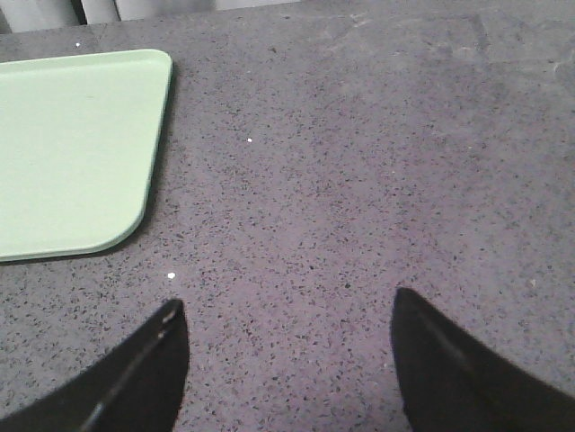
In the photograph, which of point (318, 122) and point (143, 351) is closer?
point (143, 351)

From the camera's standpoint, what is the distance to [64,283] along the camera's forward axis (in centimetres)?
30.0

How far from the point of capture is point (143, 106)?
427 millimetres

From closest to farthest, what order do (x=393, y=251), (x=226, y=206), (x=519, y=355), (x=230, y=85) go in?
(x=519, y=355) → (x=393, y=251) → (x=226, y=206) → (x=230, y=85)

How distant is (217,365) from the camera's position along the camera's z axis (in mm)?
254

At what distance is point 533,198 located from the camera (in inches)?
12.57

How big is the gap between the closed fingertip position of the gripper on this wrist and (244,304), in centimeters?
16.7

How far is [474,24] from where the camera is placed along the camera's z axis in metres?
0.490

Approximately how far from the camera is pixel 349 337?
0.852ft

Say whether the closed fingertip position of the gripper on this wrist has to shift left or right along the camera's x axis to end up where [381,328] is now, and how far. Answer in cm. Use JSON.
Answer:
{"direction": "right", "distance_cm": 5.4}

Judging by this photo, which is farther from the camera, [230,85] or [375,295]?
[230,85]

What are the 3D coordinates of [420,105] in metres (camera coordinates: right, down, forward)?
(0.122, -0.090, 0.401)

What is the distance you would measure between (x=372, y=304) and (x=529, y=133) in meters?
0.211

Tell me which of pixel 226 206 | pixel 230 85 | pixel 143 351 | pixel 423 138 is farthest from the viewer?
pixel 230 85

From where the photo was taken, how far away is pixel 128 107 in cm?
42.7

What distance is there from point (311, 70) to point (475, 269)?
0.864 feet

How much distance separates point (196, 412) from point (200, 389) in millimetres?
12

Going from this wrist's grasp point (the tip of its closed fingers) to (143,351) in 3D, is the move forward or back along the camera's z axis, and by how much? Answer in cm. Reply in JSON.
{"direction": "back", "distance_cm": 3.0}

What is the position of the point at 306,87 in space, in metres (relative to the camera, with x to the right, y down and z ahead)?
(0.022, -0.115, 0.434)

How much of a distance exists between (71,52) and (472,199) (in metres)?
0.460

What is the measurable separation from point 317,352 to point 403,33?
0.375 metres

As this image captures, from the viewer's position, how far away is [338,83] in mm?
435

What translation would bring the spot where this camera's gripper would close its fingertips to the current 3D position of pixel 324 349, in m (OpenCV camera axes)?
(0.020, 0.051, 0.139)

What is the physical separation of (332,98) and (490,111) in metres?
0.139

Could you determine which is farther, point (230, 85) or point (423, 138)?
point (230, 85)

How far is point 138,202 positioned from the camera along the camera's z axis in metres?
0.330

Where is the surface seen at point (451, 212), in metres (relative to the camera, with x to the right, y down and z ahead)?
(0.118, 0.005, 0.316)
